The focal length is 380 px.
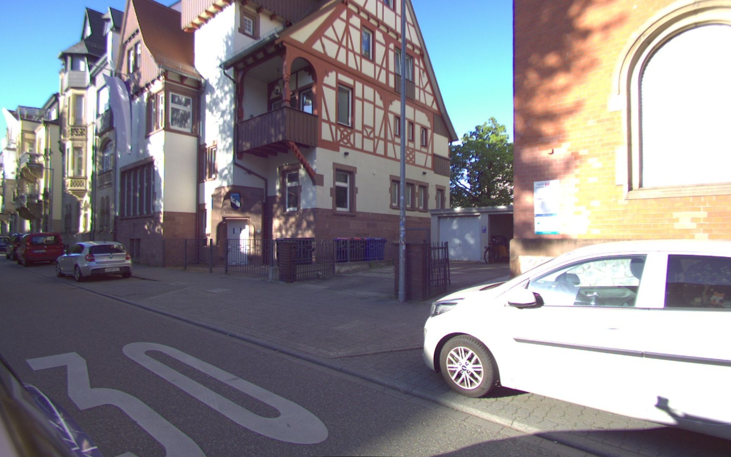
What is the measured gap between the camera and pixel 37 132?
125 ft

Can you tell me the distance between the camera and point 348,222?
17373 mm

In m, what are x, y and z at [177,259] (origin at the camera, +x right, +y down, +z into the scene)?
(-8.76, 1.51, 18.29)

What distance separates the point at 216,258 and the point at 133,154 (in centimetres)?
817

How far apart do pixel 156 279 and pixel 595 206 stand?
1410 centimetres

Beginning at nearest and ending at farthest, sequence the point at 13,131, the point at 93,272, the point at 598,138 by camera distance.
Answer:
the point at 598,138, the point at 93,272, the point at 13,131

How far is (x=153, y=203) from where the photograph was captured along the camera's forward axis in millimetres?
19226

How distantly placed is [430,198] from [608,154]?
16.7 meters

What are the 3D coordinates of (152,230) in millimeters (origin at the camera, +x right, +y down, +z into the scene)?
(-10133, 169, 18563)

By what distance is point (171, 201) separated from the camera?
1814 cm

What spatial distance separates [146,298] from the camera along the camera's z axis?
10.0 meters

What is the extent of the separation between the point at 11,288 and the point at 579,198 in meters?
16.4

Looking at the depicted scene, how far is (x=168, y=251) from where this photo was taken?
17935mm

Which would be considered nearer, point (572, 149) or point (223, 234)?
point (572, 149)

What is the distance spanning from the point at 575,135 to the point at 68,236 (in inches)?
1358

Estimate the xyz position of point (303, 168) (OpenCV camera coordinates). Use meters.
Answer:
(-2.31, -2.36, 15.57)

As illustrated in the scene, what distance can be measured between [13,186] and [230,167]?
45.7m

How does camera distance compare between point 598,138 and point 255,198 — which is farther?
point 255,198

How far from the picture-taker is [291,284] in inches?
450

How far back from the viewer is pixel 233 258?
17.9 m

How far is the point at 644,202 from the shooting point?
5.76m

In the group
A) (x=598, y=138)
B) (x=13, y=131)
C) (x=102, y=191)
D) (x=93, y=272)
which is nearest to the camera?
(x=598, y=138)

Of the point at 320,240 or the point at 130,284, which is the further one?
the point at 320,240
